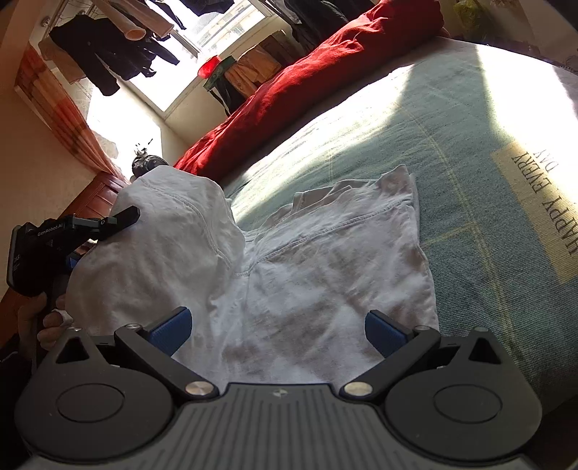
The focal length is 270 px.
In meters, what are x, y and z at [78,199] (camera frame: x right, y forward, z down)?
(-1.375, 1.443, -0.335)

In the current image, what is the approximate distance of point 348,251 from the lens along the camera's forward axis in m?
0.264

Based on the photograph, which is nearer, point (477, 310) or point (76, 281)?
point (477, 310)

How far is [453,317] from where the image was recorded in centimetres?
16.4

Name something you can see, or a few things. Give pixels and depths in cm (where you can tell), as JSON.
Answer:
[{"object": "black jacket", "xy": [108, 47], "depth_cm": 138.5}, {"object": "hump", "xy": [163, 224]}, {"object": "white T-shirt", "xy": [325, 260], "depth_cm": 27.6}, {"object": "green bedspread", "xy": [452, 152], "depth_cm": 25.4}]

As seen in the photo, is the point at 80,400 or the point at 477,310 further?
the point at 477,310

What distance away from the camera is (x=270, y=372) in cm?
23.4

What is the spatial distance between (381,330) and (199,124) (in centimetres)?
289.2

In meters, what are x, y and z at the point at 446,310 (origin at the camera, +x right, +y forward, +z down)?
(0.125, 0.171, 0.046)

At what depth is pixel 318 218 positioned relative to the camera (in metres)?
0.338

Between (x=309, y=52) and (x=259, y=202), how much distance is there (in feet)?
5.767

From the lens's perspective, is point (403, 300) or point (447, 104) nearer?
point (403, 300)

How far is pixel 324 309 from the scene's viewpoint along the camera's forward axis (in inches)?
9.54

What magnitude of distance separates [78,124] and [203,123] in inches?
53.15

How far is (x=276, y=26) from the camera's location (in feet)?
5.796

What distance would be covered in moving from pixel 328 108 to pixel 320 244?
1.682 feet

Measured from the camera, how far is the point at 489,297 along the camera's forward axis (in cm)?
15.1

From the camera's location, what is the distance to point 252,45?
6.256 feet
